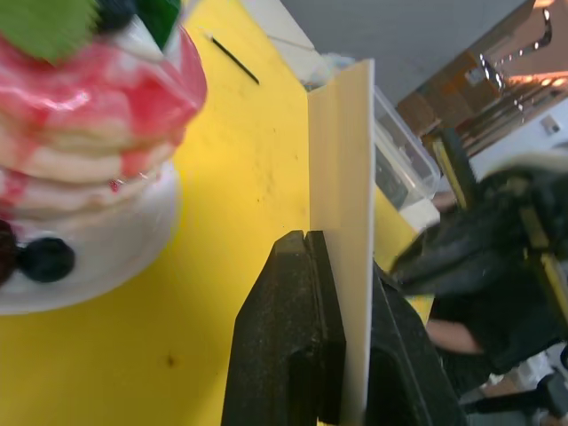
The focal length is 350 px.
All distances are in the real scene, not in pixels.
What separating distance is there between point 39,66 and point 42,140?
1.7 cm

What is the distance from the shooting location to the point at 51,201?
0.322ft

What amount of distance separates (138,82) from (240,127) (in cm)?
16.5

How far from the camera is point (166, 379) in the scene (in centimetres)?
12.3

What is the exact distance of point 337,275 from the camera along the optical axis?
66 mm

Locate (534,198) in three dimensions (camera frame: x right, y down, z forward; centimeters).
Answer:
(10.8, -0.7, 15.0)

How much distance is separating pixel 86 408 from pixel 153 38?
10.7 centimetres

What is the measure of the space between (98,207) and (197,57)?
0.207ft

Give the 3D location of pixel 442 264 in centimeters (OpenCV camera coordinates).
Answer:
(6.2, 1.9, 13.6)

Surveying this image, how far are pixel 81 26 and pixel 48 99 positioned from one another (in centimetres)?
1.8

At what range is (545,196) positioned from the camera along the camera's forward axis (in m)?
0.149

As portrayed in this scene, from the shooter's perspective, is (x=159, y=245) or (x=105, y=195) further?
(x=159, y=245)

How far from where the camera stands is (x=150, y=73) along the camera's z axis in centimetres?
9.6

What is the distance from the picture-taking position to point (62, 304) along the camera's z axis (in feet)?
0.343

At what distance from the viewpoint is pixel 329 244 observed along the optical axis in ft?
0.229

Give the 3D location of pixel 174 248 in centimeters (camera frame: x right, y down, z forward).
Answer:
(-4.9, 1.5, 15.8)

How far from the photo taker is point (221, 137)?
9.08 inches

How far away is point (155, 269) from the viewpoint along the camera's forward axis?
0.477ft

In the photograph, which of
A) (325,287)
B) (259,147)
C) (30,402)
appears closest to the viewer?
(325,287)

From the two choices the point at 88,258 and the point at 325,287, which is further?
the point at 88,258

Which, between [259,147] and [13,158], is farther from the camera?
[259,147]

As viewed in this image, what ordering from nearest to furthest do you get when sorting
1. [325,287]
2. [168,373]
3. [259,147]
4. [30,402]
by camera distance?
[325,287]
[30,402]
[168,373]
[259,147]
